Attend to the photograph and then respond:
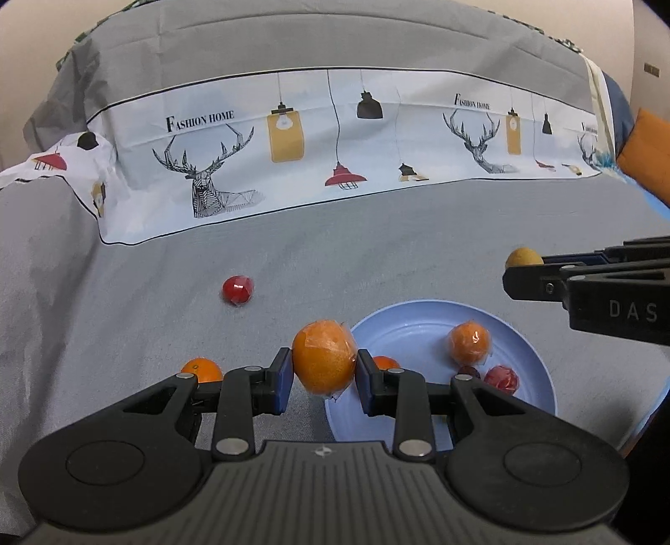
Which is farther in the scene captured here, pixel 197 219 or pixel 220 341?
pixel 197 219

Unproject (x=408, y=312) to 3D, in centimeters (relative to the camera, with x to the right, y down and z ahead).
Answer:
(7.9, 3.0, 29.4)

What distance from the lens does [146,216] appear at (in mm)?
478

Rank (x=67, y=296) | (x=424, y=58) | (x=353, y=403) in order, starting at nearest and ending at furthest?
(x=353, y=403) → (x=67, y=296) → (x=424, y=58)

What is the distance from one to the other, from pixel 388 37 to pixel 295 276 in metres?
0.547

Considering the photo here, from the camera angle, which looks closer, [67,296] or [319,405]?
[319,405]

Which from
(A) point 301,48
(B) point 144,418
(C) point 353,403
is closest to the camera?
(B) point 144,418

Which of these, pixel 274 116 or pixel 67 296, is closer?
pixel 67 296

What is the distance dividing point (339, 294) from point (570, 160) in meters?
0.972

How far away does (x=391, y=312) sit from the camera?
0.288 meters

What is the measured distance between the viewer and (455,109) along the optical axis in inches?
23.67

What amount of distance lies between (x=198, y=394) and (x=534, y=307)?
369 millimetres

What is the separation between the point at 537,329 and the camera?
29.0 cm

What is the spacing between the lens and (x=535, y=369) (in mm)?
231

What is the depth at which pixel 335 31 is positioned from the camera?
0.472 meters

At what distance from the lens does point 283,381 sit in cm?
11.4

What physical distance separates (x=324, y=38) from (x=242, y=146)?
0.275 meters

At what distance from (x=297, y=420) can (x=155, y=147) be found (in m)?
0.521

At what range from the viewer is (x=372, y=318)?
278 mm

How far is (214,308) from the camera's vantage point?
322mm

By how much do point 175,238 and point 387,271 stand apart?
0.313 metres

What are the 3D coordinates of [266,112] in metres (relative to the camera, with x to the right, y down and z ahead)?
(-0.113, -0.314, 0.517)

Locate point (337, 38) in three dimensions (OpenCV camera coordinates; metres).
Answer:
(0.021, -0.479, 0.480)
